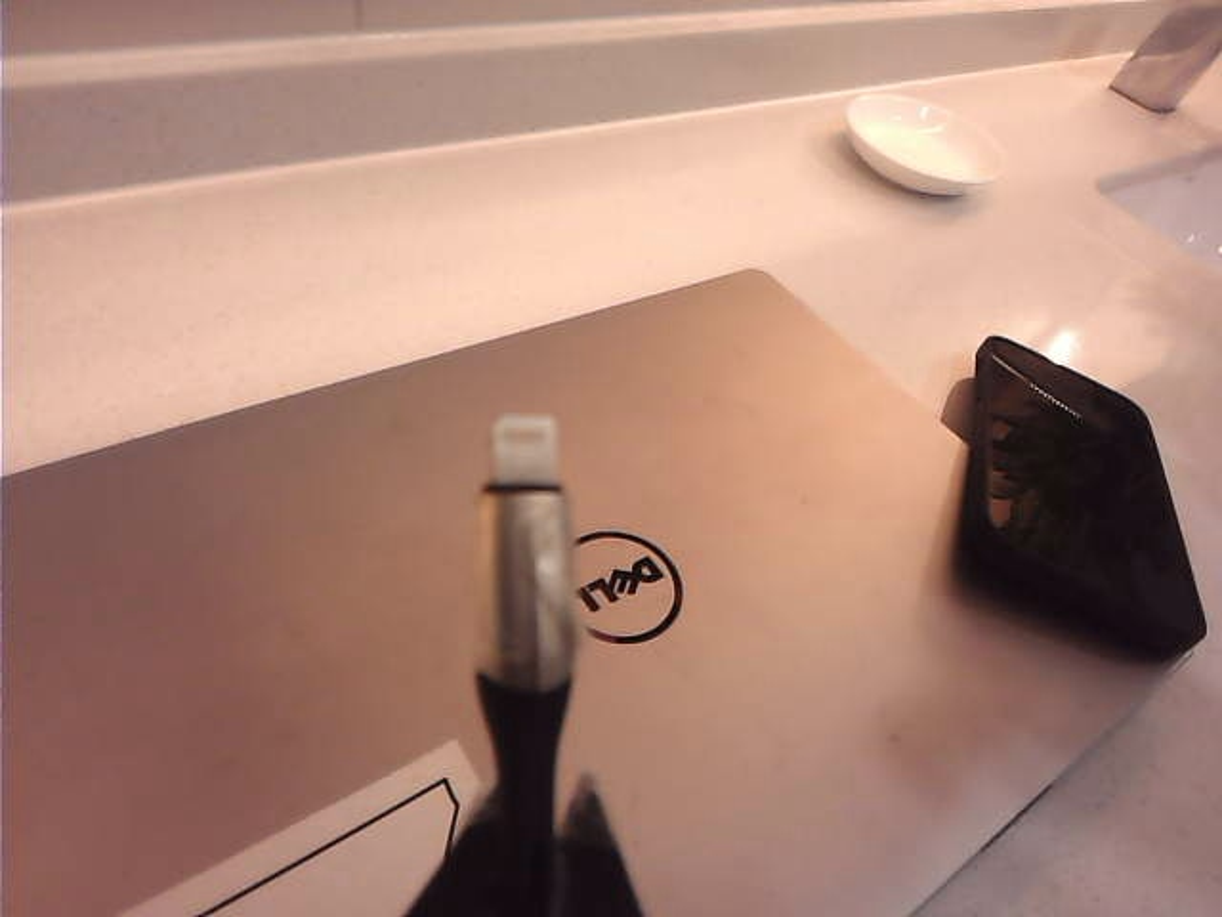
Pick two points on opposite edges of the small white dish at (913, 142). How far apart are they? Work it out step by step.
Physical span ≈ 9.6 cm
Opposite edges: (849, 122), (999, 172)
Span in pixels = sqrt((999 - 849)^2 + (172 - 122)^2) = 158 px
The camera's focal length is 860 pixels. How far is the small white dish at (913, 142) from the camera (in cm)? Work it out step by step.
Distance from the camera = focal length * physical span / span in pixels = 860 * 9.6 / 158 = 52.3 cm
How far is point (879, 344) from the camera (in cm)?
40.8
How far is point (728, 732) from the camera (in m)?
0.23
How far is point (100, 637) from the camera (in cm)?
21.9
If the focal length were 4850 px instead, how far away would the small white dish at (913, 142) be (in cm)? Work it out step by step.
Distance from the camera = focal length * physical span / span in pixels = 4850 * 9.6 / 158 = 294.7 cm
